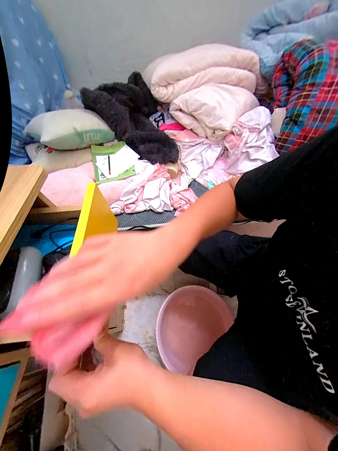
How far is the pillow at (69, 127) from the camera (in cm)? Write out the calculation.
Opposite edges: (24, 131), (110, 128)
Actual size ≈ 40.4 cm
Size in pixels = √((110 − 24)² + (131 − 128)²) = 86 px
Focal length ≈ 140 px
Distance from the camera = focal length × actual size / size in pixels = 140 × 40.4 / 86 = 65.8 cm
